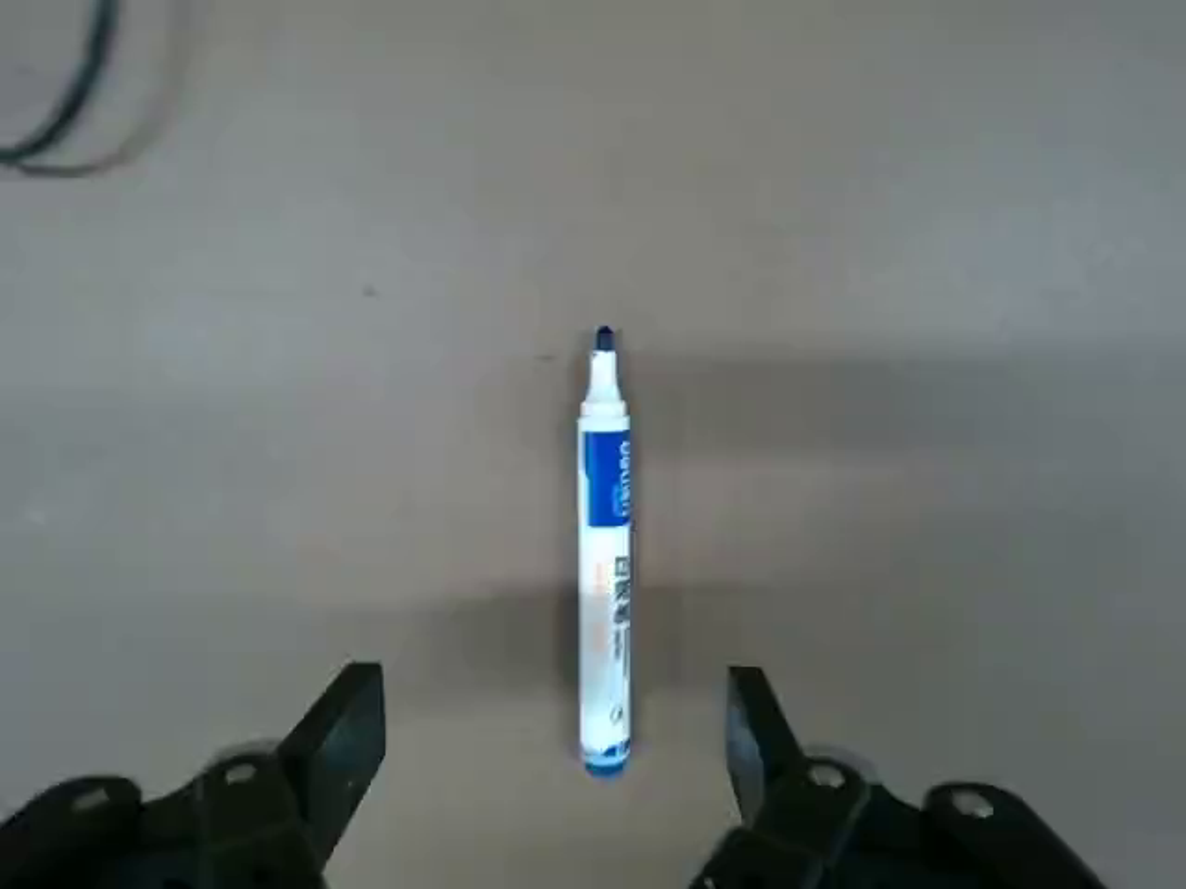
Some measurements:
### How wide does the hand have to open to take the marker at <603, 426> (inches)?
0.6 inches

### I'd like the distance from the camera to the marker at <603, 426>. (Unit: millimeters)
About 207 millimeters from the camera.

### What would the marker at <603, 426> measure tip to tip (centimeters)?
around 13.6 centimeters

